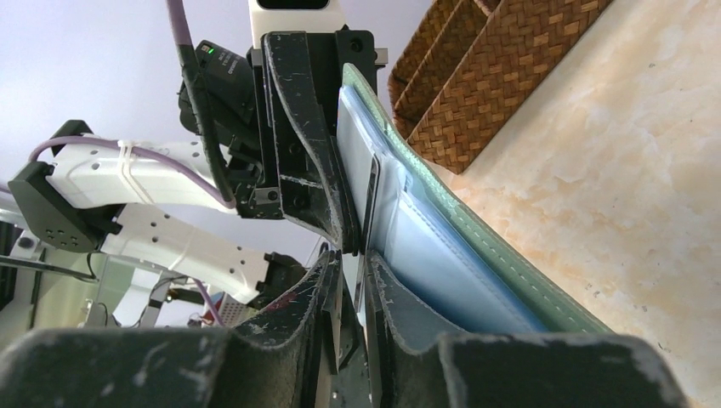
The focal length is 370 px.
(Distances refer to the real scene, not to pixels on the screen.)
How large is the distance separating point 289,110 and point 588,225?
20.7 cm

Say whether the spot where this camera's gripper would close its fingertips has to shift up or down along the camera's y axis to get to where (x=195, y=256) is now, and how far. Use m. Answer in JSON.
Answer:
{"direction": "down", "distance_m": 0.043}

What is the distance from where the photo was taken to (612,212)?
0.231 metres

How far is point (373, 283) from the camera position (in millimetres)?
104

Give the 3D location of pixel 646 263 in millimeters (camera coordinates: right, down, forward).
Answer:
(159, 31, 202)

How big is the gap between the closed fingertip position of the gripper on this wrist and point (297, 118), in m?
0.075

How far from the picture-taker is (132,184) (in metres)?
0.354

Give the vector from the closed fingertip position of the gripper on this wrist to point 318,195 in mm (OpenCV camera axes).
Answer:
(-18, -26, 40)

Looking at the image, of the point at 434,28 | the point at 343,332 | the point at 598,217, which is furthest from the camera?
the point at 343,332

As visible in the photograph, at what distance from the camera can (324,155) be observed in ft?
0.546

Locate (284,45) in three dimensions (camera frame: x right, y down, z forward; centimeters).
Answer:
(-3.9, -8.3, 18.9)

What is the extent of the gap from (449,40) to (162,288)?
2.718 feet

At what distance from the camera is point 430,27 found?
1.557 ft

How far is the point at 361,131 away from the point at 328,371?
82mm

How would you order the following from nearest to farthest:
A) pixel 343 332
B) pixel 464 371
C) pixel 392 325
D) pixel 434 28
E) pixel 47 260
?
pixel 464 371
pixel 392 325
pixel 434 28
pixel 343 332
pixel 47 260

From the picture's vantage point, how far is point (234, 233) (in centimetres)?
85.3

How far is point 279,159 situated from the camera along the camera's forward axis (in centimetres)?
20.6

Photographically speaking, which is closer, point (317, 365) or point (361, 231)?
point (317, 365)

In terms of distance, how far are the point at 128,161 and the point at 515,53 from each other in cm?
36.8

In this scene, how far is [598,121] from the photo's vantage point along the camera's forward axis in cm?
26.5

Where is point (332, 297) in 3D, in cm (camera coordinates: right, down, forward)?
(-0.8, 2.6, 10.5)

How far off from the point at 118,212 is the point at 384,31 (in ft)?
1.706

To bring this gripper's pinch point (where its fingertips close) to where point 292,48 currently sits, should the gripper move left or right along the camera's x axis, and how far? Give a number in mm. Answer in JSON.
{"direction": "left", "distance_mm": 32}

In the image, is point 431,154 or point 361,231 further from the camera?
point 431,154

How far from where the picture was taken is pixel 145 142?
36.2 cm

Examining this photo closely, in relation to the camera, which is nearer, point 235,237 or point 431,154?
point 431,154

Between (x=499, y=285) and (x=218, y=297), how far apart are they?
982mm
